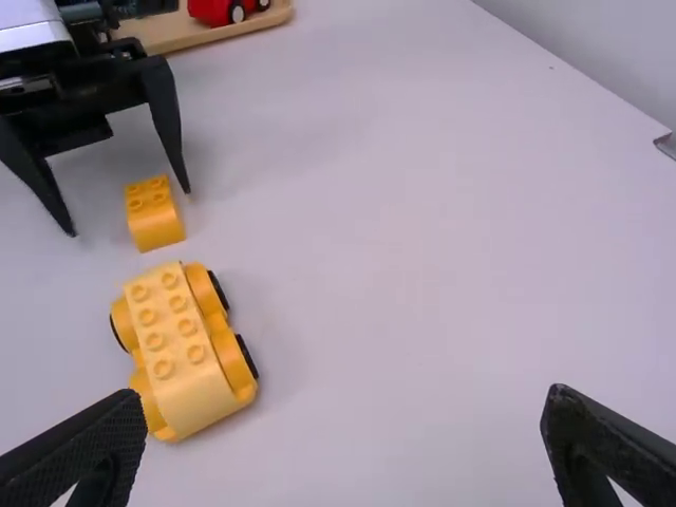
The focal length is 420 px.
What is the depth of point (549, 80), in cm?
39.7
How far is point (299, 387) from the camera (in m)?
0.229
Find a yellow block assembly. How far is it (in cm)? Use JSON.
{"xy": [195, 374], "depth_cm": 19.5}
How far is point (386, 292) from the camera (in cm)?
26.3
